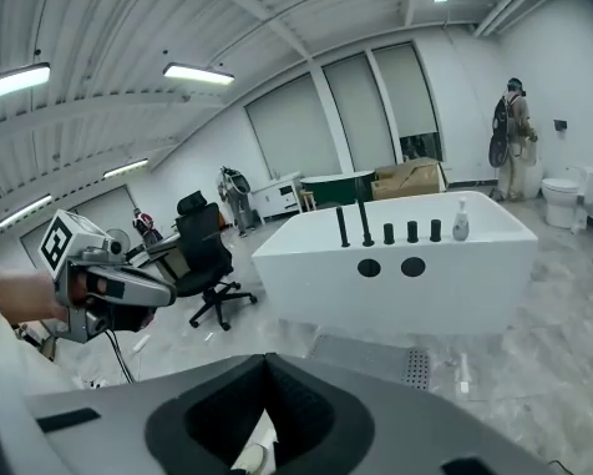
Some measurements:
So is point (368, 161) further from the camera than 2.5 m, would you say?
Yes
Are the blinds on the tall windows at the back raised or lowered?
The blinds are mostly lowered, with a gap at the bottom of the right one.
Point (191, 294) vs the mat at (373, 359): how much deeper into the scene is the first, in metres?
0.37 m
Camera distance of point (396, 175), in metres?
2.41 m
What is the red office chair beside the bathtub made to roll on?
The chair is black, not red; it rolls on casters.
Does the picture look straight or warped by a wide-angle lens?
Warped by a wide-angle lens
